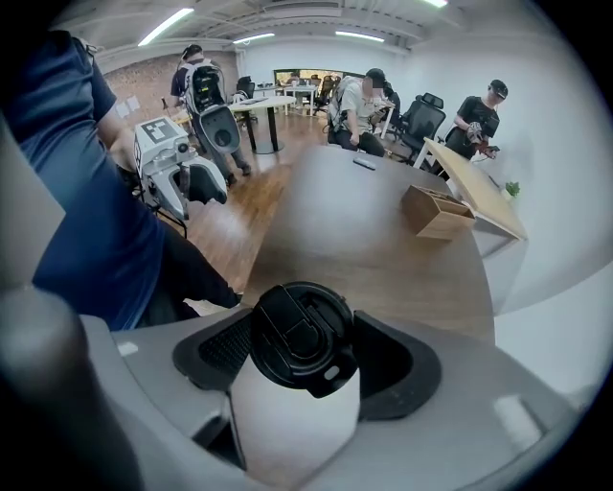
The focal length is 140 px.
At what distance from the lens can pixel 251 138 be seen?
6.210 ft

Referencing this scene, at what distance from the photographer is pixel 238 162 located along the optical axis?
161.3cm

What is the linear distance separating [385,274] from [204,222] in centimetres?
162.8

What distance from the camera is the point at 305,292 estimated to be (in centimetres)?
11.3

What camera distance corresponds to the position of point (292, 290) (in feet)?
0.373

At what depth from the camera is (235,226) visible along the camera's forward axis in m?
1.306

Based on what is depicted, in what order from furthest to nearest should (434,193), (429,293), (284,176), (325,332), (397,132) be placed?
(397,132) > (284,176) > (434,193) > (429,293) > (325,332)

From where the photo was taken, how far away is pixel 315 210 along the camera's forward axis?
0.422 m

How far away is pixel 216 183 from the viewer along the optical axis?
213 mm

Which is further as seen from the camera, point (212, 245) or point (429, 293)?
point (212, 245)

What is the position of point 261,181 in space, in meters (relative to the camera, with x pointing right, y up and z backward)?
(-0.521, 0.723, -1.655)

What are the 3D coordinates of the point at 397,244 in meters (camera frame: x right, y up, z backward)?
(0.265, -0.009, -0.367)

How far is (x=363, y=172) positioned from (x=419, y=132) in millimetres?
2231

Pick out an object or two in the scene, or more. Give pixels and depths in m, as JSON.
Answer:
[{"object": "black lid", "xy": [301, 336], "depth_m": 0.098}]

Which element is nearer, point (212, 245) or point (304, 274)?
point (304, 274)

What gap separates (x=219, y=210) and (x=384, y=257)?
1.599 metres

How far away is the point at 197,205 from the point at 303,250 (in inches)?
68.49

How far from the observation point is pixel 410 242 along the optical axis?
371 millimetres
